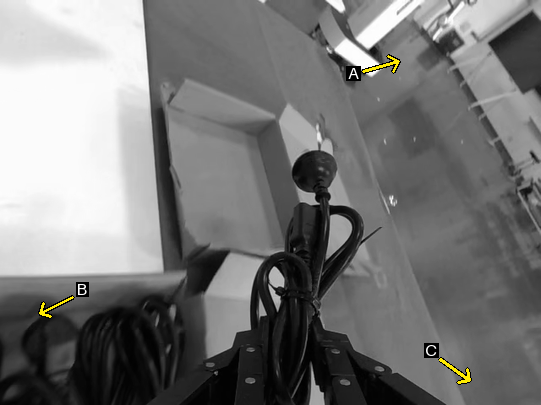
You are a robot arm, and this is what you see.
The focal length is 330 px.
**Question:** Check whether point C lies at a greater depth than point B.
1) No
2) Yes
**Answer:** 2

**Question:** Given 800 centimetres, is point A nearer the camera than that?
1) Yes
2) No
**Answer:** 1

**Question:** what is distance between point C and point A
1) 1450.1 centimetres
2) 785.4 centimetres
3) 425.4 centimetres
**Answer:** 3

